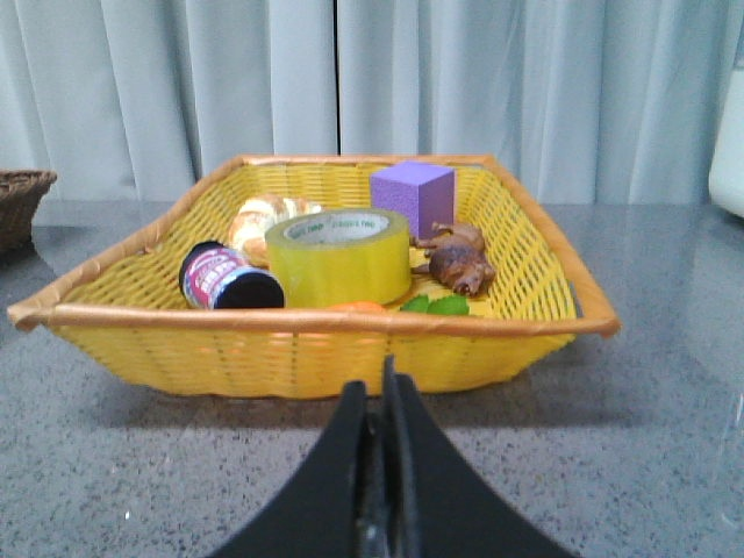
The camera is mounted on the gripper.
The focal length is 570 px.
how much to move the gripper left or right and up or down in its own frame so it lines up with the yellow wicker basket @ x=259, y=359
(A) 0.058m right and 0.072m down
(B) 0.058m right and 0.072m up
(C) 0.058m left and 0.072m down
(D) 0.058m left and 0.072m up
C

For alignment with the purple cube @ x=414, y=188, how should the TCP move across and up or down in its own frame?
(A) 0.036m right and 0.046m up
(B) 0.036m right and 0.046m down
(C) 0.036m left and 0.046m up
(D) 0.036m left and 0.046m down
B

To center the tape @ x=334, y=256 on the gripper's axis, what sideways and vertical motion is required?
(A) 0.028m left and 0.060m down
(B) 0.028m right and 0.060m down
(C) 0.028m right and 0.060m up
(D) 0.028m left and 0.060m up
A

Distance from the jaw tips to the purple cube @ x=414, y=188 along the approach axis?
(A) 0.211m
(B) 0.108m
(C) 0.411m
C

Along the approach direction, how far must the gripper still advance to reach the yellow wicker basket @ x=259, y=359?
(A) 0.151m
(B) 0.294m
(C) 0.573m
A

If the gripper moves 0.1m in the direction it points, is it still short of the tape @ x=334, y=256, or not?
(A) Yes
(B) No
A

